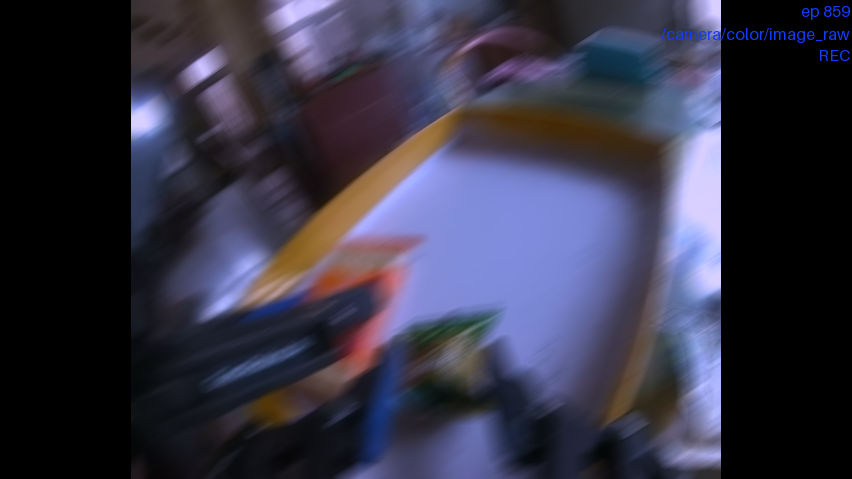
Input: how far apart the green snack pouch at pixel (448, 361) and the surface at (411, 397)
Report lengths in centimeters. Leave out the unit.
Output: 2.4
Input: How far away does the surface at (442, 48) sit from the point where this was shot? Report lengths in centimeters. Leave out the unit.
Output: 110.2
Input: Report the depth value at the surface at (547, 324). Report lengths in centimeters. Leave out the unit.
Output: 14.0
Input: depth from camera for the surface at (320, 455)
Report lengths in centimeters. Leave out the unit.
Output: 5.3
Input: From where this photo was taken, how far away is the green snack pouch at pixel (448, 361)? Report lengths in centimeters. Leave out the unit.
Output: 11.3
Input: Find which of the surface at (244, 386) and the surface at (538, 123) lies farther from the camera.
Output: surface at (538, 123)
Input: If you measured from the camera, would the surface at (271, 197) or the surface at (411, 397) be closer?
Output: surface at (411, 397)
